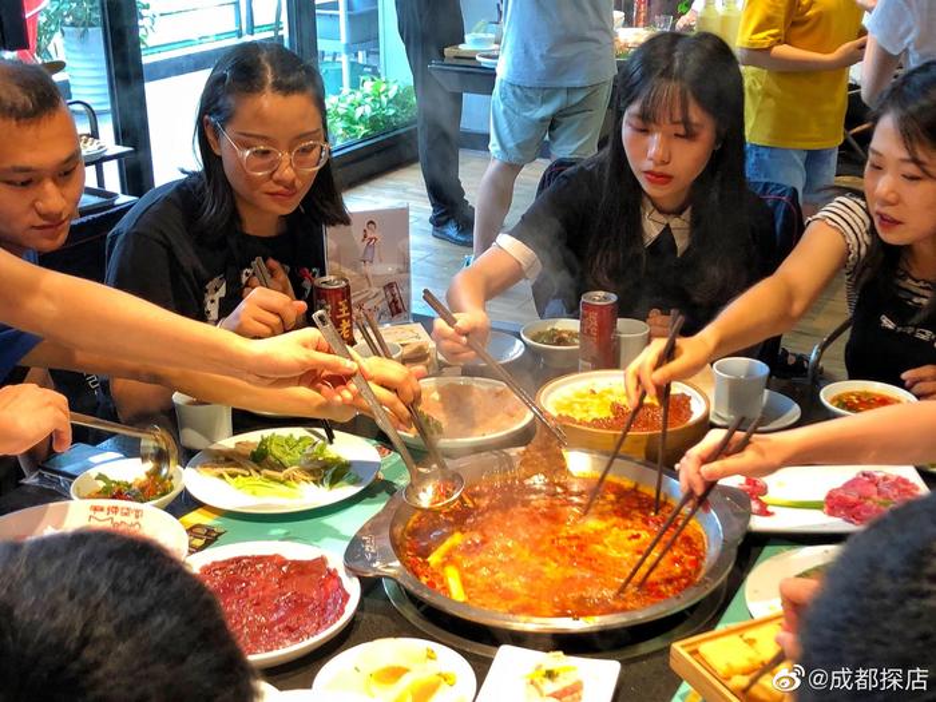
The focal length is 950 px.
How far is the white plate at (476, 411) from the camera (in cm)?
183.8
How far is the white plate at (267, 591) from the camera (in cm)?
150.0
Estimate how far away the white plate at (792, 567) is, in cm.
145.9
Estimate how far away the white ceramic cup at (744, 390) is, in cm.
194.3
